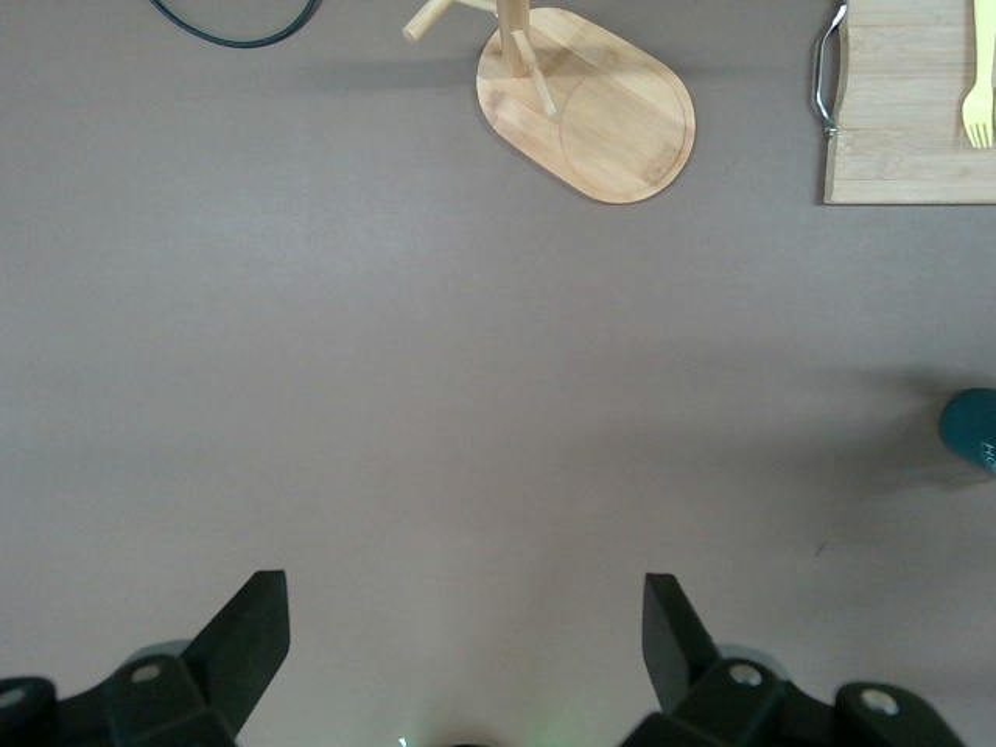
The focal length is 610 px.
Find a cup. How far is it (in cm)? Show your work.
Pixel: (973, 433)
Opposite edges: (967, 389), (967, 461)
Apparent size = 461 − 389 = 72 px
Physical size ≈ 7.2 cm
Distance = focal length × physical size ÷ apparent size = 610 × 7.2 ÷ 72 = 61.0 cm
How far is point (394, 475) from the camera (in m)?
0.650
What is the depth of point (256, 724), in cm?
71.0
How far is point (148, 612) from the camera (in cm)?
69.0
